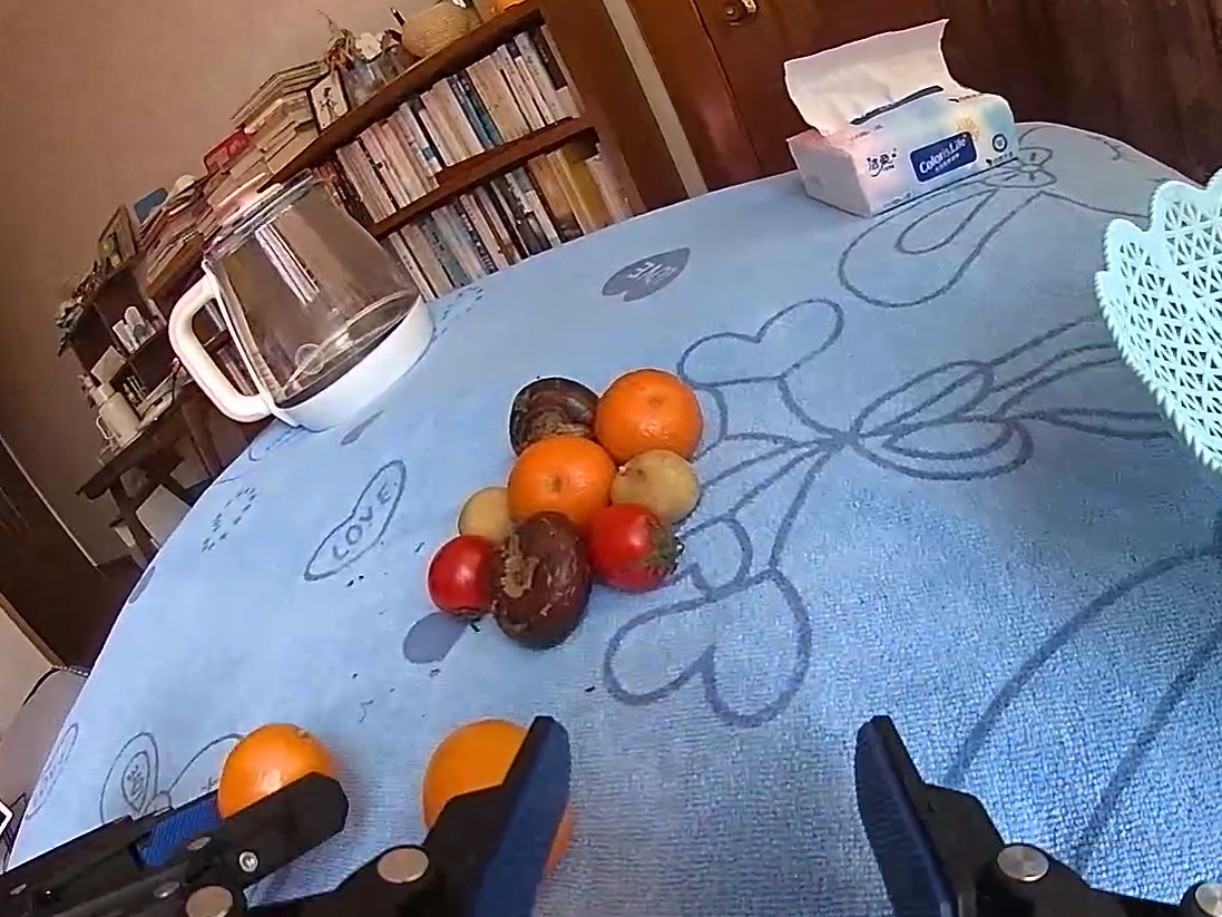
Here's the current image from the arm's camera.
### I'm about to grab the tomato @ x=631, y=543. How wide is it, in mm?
27 mm

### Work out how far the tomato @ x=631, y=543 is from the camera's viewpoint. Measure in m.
0.200 m

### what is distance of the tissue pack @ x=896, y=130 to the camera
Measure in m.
0.335 m

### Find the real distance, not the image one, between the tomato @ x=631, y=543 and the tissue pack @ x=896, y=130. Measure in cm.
31.2 cm

